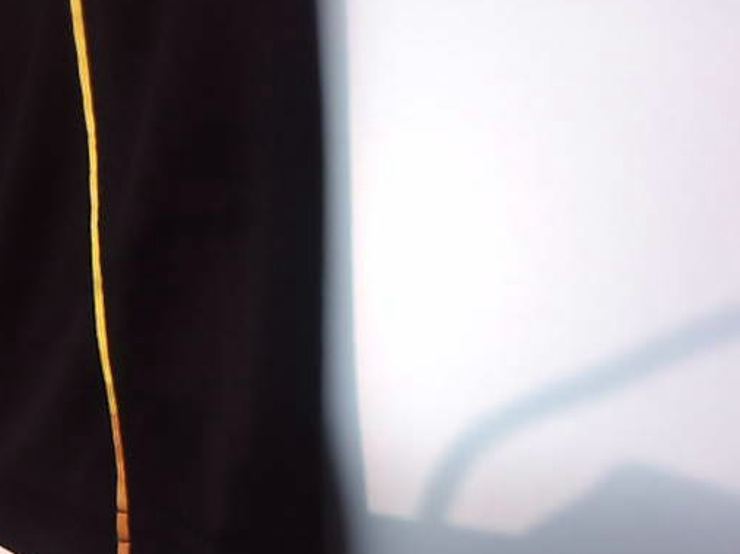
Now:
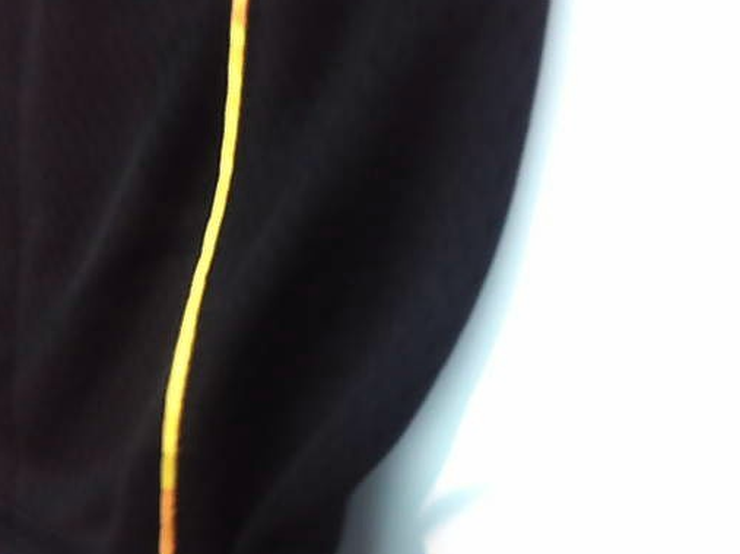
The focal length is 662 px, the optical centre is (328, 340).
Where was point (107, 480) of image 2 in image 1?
[40, 424]
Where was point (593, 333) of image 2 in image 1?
[402, 236]
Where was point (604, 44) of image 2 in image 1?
out of view
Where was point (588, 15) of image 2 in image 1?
out of view
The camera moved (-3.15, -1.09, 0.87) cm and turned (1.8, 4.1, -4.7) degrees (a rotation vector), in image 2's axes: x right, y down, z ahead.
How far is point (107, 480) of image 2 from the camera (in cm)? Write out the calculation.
Same point in image 1: (40, 424)
Lens distortion: small
Corrected for the turn = (40, 424) rotated by (-1.8, -4.1, 4.7) degrees = (-27, 422)
Shift in x = -27 - 107 = -134 px
Pixels from centre = -27 - 328 = -355 px
Depth = (focal length × move right - pixels from centre × move ahead) / shift = (662 × (-3.15) - (-355) × 0.87) / (-134) = (-2085.3 - (-308.85)) / (-134) = -1776.45 / (-134) = 13.3 cm
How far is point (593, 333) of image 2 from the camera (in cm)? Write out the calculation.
Same point in image 1: (402, 236)
Lens distortion: small
Corrected for the turn = (402, 236) rotated by (-1.8, -4.1, 4.7) degrees = (361, 262)
Shift in x = 361 - 593 = -232 px
Pixels from centre = 361 - 328 = 33 px
Depth = (focal length × move right - pixels from centre × move ahead) / shift = (662 × (-3.15) - 33 × 0.87) / (-232) = (-2085.3 - 28.71) / (-232) = -2114.01 / (-232) = 9.1 cm
